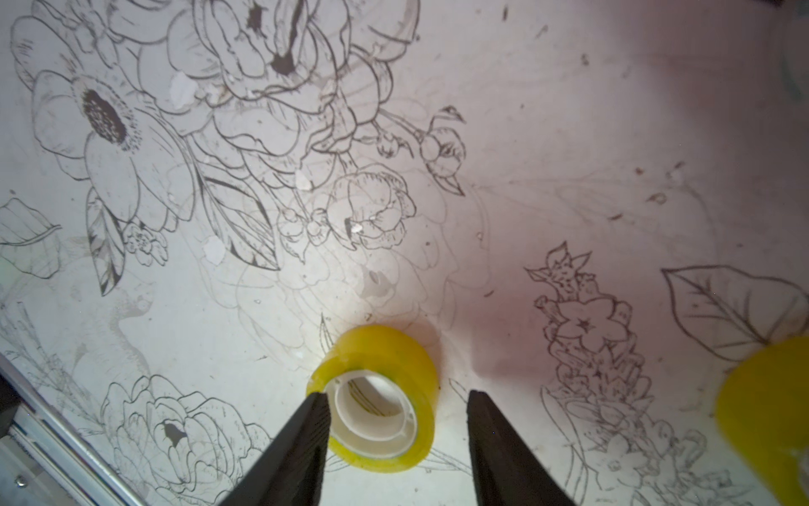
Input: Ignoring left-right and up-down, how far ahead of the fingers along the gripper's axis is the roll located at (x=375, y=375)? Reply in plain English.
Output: Measured along the approach axis, the fingertips are short of the roll located at (x=375, y=375) by 0.006 meters.
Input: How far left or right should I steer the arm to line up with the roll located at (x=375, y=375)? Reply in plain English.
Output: The sideways correction needed to align the end effector with the roll located at (x=375, y=375) is 0.008 meters left.
